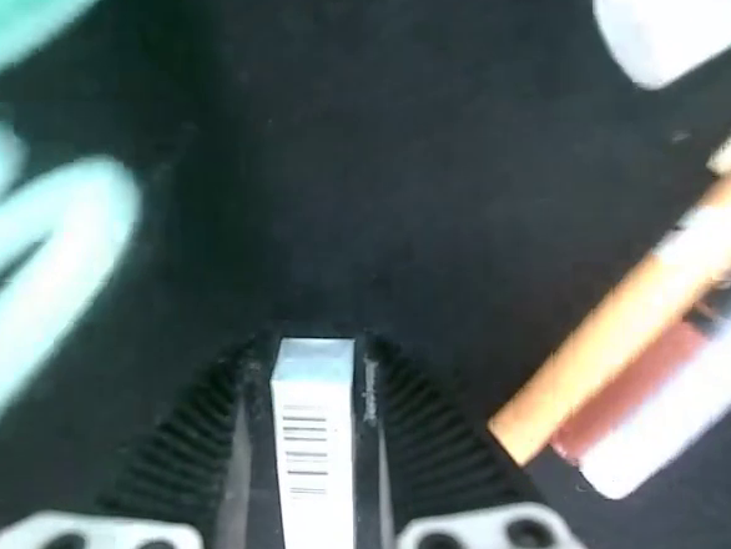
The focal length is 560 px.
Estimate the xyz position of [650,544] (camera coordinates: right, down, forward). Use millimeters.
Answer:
(80, 76, 158)

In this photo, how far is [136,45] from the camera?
105 mm

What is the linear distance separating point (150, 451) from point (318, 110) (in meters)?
0.069

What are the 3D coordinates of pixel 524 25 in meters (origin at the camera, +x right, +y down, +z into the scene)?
(0.028, -0.044, 0.101)

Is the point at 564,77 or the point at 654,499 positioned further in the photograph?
the point at 654,499

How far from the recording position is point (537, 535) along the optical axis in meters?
0.079

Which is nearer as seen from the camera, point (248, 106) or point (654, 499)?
point (248, 106)

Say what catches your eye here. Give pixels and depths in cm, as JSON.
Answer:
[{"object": "white bar", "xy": [312, 457], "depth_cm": 12.8}]

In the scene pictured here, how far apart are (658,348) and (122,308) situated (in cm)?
11.9

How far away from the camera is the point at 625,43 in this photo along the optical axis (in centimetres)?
10.3

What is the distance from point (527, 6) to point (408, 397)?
2.92 inches

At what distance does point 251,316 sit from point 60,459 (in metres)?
0.069

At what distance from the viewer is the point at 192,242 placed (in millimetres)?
122

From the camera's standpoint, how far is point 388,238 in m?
0.121

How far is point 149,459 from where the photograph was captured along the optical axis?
92mm

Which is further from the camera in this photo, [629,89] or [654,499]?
[654,499]

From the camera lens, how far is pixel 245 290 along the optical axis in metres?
0.126

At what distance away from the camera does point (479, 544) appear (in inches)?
2.98
